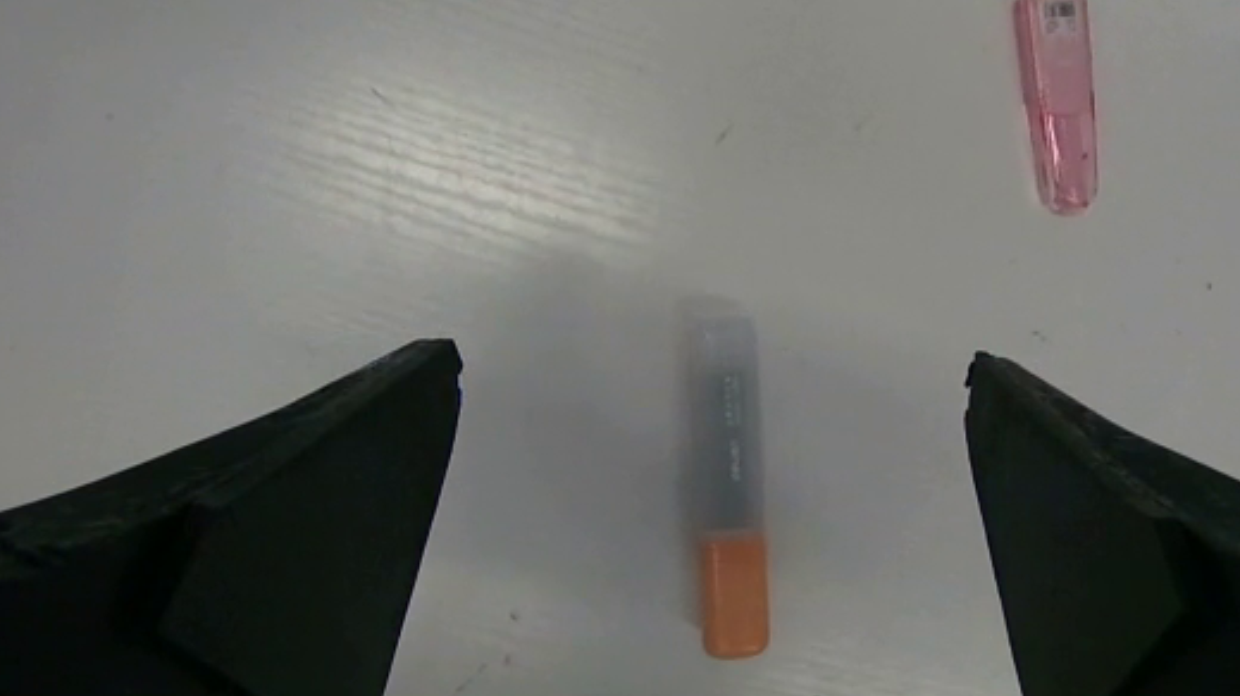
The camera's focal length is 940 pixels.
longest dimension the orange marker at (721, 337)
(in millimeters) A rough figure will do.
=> 123 mm
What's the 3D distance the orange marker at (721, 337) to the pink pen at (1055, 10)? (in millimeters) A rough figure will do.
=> 172 mm
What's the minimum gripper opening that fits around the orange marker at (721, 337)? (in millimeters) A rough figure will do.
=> 23 mm
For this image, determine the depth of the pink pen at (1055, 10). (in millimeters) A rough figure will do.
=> 346 mm
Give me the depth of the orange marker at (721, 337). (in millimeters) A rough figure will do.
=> 333 mm
